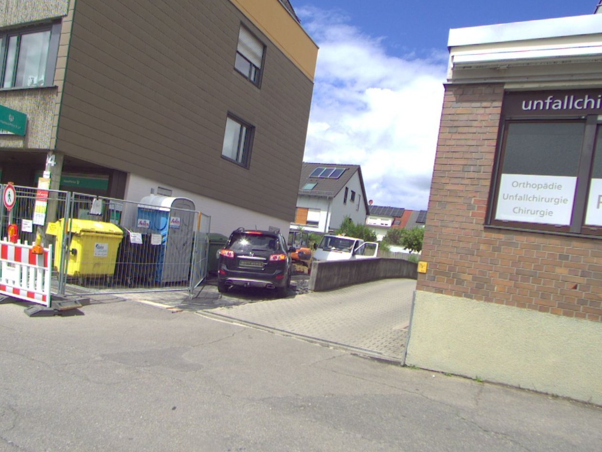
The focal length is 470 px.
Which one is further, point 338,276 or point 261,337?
point 338,276

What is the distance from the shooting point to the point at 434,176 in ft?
22.8

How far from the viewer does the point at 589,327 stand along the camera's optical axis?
19.9 feet

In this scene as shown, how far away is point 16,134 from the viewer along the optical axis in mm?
10678

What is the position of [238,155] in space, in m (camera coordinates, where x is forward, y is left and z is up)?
(17.71, 2.38, 2.54)

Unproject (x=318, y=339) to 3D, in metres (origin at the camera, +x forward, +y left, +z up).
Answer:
(7.93, -0.27, -1.84)

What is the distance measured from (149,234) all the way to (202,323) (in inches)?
173

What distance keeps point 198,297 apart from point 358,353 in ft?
16.9

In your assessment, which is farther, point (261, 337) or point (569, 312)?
point (261, 337)

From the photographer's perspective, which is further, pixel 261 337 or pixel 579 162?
pixel 261 337

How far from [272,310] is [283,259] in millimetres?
2864

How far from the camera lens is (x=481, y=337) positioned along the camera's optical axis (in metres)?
6.50

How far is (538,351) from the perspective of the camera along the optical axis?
6236mm

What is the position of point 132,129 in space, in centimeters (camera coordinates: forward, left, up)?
(1248, 457, 252)

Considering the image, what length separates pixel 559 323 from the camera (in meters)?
6.19

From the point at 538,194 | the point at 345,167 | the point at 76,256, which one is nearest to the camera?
the point at 538,194

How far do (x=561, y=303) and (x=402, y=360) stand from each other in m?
2.16

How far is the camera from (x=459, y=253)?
6.75m

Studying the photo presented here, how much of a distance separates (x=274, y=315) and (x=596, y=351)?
5.46 m

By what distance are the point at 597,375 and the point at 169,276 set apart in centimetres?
958

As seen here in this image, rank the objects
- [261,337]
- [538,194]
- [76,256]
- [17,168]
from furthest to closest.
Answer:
[17,168] → [76,256] → [261,337] → [538,194]

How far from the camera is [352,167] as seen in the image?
173ft

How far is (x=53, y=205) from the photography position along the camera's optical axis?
10.5 meters
